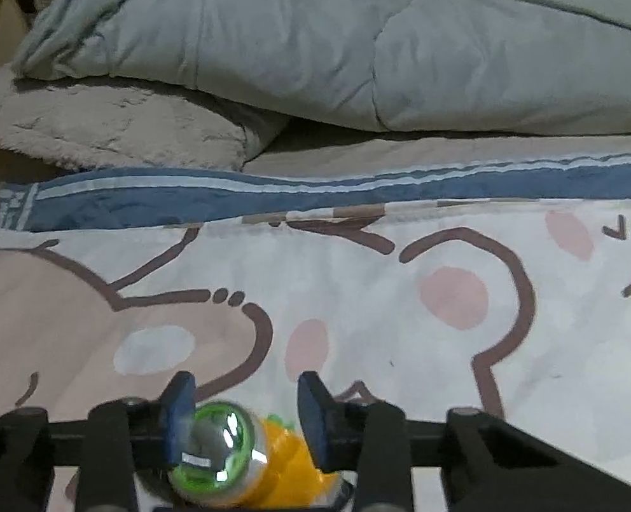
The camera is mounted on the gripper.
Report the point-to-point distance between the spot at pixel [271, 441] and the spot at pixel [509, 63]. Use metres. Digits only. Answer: 0.440
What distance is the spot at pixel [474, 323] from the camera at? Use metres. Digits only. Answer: 0.288
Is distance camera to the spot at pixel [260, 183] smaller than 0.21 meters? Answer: nope
